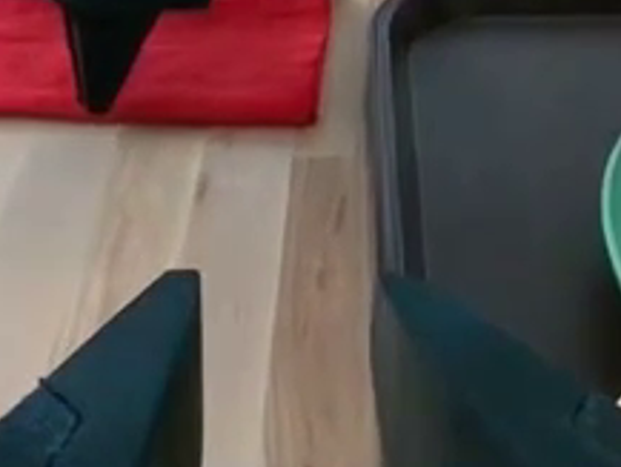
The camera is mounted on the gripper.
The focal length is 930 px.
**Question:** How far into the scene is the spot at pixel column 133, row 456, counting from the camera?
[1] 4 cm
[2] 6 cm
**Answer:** [2]

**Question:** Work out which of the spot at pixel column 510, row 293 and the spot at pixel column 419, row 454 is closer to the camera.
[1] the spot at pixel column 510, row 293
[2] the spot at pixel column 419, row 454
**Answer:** [2]

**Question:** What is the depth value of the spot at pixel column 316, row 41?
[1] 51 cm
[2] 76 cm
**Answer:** [1]

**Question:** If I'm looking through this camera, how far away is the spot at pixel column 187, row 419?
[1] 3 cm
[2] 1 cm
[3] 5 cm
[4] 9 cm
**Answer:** [4]

